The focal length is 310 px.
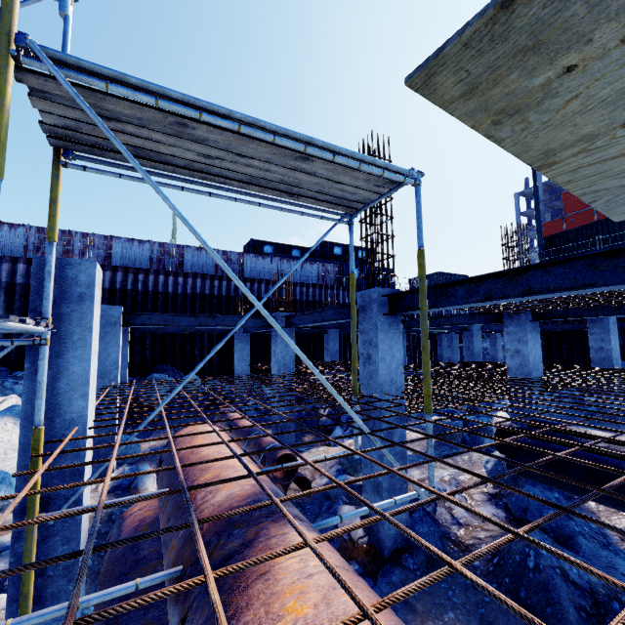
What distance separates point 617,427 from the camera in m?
10.3

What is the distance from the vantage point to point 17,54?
2197 millimetres

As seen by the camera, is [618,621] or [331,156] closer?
[618,621]

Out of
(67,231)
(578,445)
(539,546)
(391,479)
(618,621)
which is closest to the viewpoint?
(618,621)

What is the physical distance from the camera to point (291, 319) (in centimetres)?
998

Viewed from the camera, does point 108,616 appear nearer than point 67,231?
Yes

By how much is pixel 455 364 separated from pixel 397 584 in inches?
360

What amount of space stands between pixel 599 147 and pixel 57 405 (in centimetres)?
508

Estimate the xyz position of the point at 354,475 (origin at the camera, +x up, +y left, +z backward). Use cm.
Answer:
(-413, -108, -795)

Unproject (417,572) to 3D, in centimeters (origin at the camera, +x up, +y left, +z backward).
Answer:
(-429, -173, -516)

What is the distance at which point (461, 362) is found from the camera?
14016mm

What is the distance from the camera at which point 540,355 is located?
8.39 m

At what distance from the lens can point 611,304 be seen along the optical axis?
6801 millimetres

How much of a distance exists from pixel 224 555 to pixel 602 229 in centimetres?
2400

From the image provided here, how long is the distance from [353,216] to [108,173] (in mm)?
3472

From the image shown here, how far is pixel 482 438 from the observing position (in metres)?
10.3

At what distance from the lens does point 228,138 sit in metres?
3.32

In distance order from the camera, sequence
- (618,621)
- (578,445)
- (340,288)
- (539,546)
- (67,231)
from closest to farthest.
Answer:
(618,621) → (539,546) → (578,445) → (67,231) → (340,288)

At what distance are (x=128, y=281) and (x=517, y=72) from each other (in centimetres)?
1899

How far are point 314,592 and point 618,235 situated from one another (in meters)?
23.4

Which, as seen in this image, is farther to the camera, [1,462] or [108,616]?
[1,462]

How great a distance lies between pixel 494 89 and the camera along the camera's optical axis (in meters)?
1.12

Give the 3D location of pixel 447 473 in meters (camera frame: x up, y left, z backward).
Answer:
(-3.94, -3.31, -7.66)
